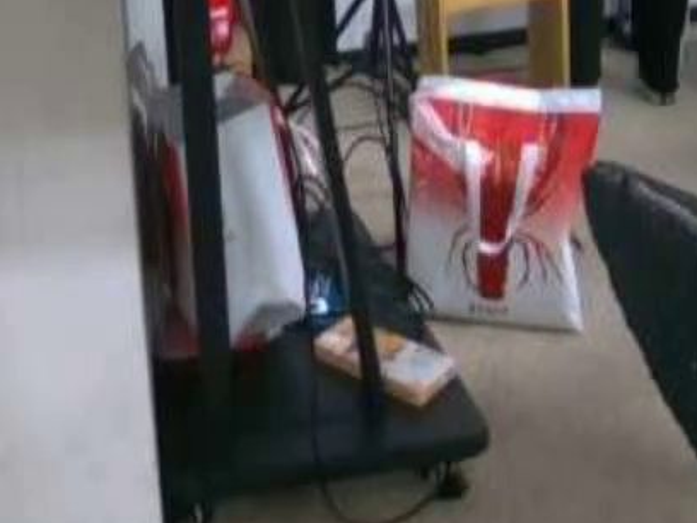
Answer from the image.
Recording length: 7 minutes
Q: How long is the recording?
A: 7 minutes
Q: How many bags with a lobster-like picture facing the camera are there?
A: One
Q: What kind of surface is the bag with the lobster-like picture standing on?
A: A beige floor
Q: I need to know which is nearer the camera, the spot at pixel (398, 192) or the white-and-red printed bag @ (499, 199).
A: Going with the white-and-red printed bag @ (499, 199).
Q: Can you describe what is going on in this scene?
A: It is a slightly blurry indoor view of a cluttered floor area. A black stand or cart with a low base holds a small flat box and some cables, with a white and red bag beside its upright poles. Another red and white bag, printed with a lobster-like creature, stands on the floor behind it.
